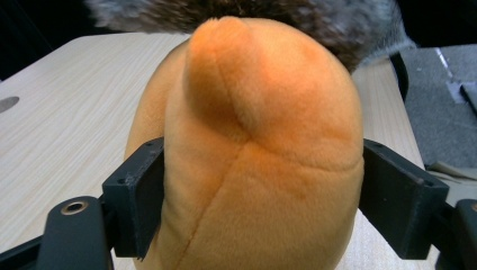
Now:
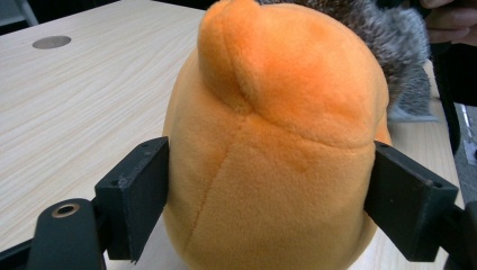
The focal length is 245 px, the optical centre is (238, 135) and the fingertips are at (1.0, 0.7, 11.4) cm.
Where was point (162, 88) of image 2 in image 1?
[113, 124]
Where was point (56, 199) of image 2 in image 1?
out of view
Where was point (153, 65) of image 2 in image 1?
[103, 103]
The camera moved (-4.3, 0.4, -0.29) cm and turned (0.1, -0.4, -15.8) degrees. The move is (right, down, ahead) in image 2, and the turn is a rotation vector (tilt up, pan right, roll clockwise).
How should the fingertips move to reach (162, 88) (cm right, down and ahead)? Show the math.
In image 1: (113, 124)
Lens distortion: small
Without the rotation = (113, 124) rotated by (-0.1, 0.4, 15.8) degrees = (123, 91)
Parallax in x = 123 - 162 = -39 px
Pixels from centre = 123 - 238 = -115 px
Depth = (focal length * move right - pixels from centre * move ahead) / parallax = (245 * (-4.3) - (-115) * (-0.29)) / (-39) = (-1053.5 - 33.35) / (-39) = -1086.85 / (-39) = 27.9 cm
Right of the camera = (x - centre x) * depth / focal length = (162 - 238) * 27.9 / 245 = -8.7 cm
Down from the camera = (y - centre y) * depth / focal length = (88 - 135) * 27.9 / 245 = -5.4 cm
From the fingertips = (right, down, depth) - fingertips = (-8.7, -5.4, 27.9) - (1.0, 0.7, 11.4) = (-9.7, -6.1, 16.5) cm
Between the fingers? no
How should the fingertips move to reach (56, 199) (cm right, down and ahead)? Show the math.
In image 1: out of view, so can't triangulate
Depth ≈ 17.2 cm
Right of the camera ≈ -12.9 cm
Down from the camera ≈ 4.6 cm
From the fingertips = (right, down, depth) - fingertips = (-12.9, 4.6, 17.2) - (1.0, 0.7, 11.4) = (-13.9, 3.9, 5.8) cm
Between the fingers? no
